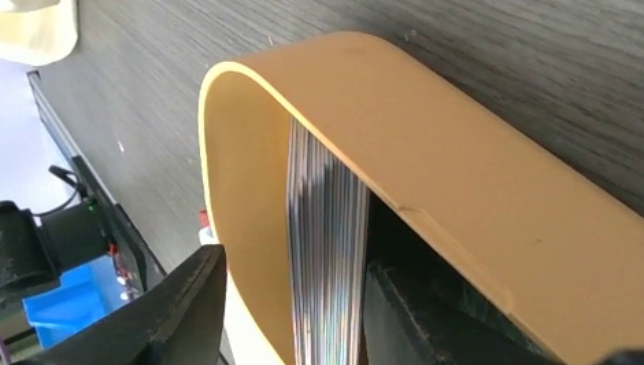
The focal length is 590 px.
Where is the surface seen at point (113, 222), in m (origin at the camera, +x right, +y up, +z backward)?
(-0.214, -0.041, -0.598)

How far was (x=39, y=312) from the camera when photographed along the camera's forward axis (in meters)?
0.928

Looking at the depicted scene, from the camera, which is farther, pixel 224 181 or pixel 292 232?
pixel 224 181

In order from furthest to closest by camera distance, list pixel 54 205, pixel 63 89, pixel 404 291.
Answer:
pixel 54 205
pixel 63 89
pixel 404 291

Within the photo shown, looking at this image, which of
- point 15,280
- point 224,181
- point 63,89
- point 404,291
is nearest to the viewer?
point 404,291

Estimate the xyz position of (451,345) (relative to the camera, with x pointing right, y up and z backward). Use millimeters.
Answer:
(18, -23, -83)

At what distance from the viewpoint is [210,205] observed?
0.189 meters

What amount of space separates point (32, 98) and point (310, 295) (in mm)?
802

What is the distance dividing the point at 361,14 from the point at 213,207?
0.076 m

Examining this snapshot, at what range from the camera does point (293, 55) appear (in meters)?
0.137

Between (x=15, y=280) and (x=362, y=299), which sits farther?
(x=15, y=280)

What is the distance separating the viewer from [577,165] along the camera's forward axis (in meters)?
0.122

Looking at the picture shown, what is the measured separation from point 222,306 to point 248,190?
0.057 meters

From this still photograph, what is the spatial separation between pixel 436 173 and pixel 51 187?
3.034 feet

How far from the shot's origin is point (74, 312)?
95.5cm

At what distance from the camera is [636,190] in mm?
113

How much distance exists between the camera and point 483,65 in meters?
0.133

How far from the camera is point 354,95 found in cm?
12.6

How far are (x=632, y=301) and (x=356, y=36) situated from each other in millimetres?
88

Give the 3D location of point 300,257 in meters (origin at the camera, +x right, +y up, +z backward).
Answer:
(-0.006, -0.019, -0.152)

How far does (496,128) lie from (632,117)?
0.083 feet

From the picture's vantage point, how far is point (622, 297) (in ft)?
0.305

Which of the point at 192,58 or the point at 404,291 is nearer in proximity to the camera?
the point at 404,291
